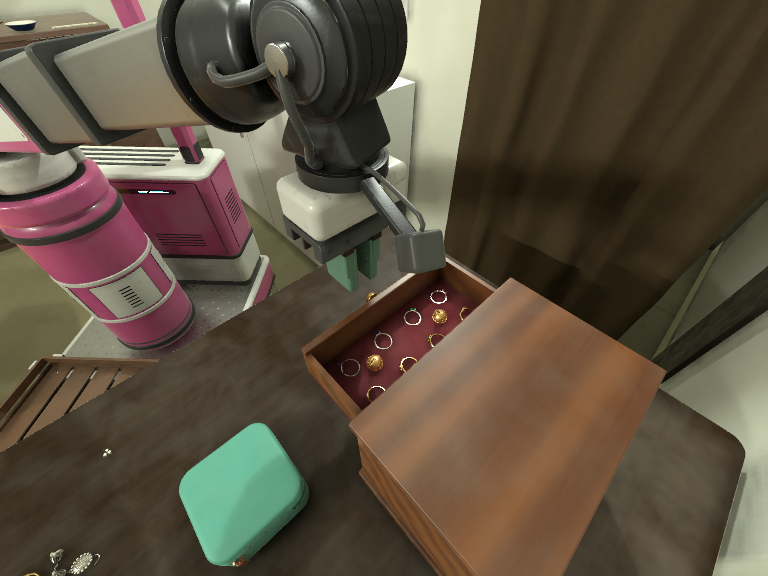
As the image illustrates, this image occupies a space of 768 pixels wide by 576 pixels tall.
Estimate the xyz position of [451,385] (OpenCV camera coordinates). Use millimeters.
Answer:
(56, 80, 266)

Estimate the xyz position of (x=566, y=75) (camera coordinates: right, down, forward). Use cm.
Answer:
(41.6, -48.4, 73.6)

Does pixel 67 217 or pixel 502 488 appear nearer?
pixel 502 488

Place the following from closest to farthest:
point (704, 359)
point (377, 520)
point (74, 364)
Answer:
1. point (377, 520)
2. point (704, 359)
3. point (74, 364)

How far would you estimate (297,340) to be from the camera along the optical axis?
19.02 inches

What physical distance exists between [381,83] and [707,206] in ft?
2.785

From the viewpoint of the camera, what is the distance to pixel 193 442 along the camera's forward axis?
0.386 m

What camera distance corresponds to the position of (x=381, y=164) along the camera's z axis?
23.0 centimetres

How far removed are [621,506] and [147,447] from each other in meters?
0.538

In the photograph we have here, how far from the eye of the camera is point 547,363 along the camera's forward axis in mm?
281

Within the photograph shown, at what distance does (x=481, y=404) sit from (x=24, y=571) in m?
0.459

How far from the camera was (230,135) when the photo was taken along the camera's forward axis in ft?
4.939

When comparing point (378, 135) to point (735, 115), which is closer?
point (378, 135)

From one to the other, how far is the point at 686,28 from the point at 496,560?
3.002ft

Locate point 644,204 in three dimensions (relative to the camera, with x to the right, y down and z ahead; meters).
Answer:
(0.618, -0.198, 0.766)

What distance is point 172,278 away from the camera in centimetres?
98.8

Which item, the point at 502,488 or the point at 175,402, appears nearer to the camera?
the point at 502,488

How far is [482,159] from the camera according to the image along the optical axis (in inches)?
40.10

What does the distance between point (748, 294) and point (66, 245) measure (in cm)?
168.1

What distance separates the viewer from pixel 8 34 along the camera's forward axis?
4.403 feet

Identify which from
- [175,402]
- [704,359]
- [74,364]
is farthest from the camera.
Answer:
[74,364]

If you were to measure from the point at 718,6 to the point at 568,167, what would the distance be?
1.172 feet

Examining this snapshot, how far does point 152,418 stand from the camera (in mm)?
405
